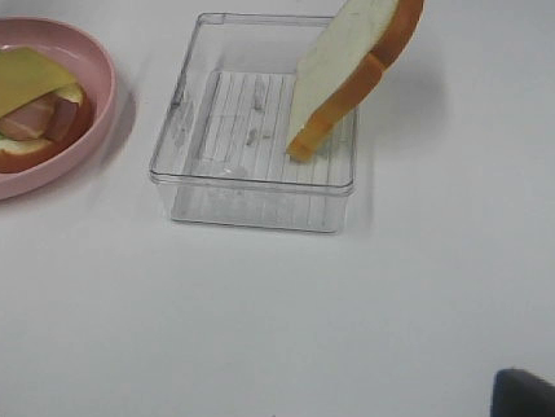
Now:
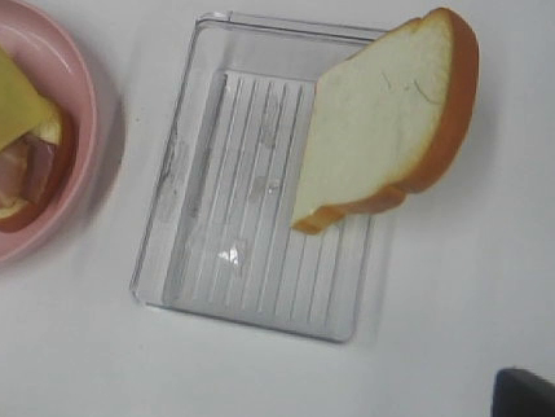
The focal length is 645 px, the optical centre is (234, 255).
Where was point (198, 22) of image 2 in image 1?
[199, 18]
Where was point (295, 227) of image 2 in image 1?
[289, 150]
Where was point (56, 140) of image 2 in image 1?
[78, 102]
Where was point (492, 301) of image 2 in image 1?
[469, 197]
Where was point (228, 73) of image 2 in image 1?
[222, 71]
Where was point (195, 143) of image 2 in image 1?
[197, 111]
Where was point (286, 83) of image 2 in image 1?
[271, 75]
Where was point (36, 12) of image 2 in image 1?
[66, 25]
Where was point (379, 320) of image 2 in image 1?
[372, 217]
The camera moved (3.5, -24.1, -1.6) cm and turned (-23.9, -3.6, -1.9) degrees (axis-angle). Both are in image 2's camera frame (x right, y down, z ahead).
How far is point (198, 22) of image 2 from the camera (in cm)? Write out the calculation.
Same point in image 1: (199, 18)
Lens distortion: small
With the camera's turn undone = (199, 18) rotated by (23.9, 3.6, 1.9) degrees = (251, -370)
Disparity in y = -370 - 22 = -392 px
Pixels from centre = -370 - 255 = -625 px
Depth = (focal length * move down - pixels from centre * move ahead) / disparity = (645 * (-24.1) - (-625) * (-1.6)) / (-392) = (-15544.5 - 1000) / (-392) = -16544.5 / (-392) = 42.2 cm
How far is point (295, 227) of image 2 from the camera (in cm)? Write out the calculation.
Same point in image 1: (289, 150)
Lens distortion: small
With the camera's turn undone = (289, 150) rotated by (23.9, 3.6, 1.9) degrees = (354, -165)
Disparity in y = -165 - 227 = -392 px
Pixels from centre = -165 - 255 = -420 px
Depth = (focal length * move down - pixels from centre * move ahead) / disparity = (645 * (-24.1) - (-420) * (-1.6)) / (-392) = (-15544.5 - 672) / (-392) = -16216.5 / (-392) = 41.4 cm
